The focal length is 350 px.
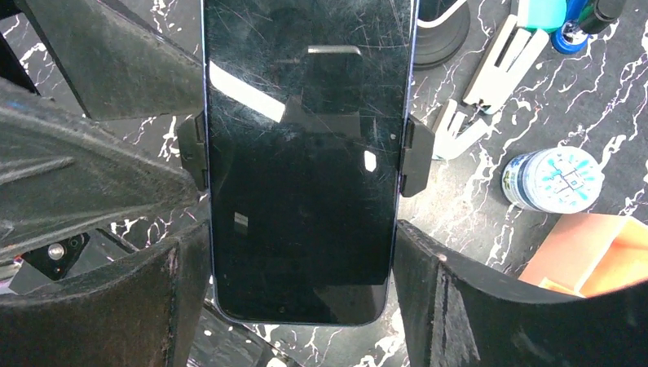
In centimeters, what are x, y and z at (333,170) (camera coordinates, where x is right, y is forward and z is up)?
(0.3, 12.5, 0.5)

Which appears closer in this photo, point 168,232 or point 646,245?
point 646,245

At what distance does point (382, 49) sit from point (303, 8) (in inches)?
1.12

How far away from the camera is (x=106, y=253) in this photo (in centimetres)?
43.2

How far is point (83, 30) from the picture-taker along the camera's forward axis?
142 mm

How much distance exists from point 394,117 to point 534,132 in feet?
1.183

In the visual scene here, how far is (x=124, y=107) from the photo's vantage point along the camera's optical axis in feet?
0.539

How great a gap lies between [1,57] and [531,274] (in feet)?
1.515

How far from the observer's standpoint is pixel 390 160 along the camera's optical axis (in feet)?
0.406

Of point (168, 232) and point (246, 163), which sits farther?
point (168, 232)

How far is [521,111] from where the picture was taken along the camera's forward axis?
0.407 m

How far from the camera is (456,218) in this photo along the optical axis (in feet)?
1.340

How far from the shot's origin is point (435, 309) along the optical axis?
0.305 ft

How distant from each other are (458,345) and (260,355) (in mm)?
396

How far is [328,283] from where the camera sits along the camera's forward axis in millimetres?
138

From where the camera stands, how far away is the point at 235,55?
0.115 metres

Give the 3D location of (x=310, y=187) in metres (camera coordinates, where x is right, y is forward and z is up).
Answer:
(-0.005, 0.127, -0.001)

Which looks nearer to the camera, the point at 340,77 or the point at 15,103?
the point at 15,103

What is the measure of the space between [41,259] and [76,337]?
48.4 centimetres

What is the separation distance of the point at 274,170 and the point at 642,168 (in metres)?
0.465

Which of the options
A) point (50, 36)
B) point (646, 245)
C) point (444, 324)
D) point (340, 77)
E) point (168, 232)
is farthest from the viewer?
point (168, 232)

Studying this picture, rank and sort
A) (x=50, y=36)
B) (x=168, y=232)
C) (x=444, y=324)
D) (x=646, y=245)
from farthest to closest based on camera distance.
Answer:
1. (x=168, y=232)
2. (x=646, y=245)
3. (x=50, y=36)
4. (x=444, y=324)

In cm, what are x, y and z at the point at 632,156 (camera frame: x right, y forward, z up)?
(34.9, 39.8, 3.1)
